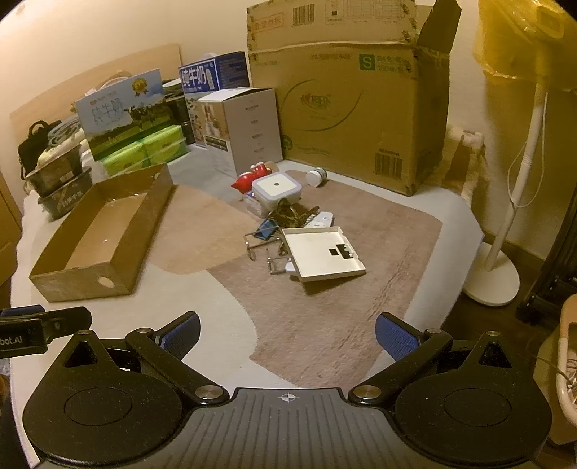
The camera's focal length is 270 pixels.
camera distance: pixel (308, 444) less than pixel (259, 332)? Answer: yes
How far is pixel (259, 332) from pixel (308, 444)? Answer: 25.5 cm
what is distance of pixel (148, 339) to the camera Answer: 8.0 cm
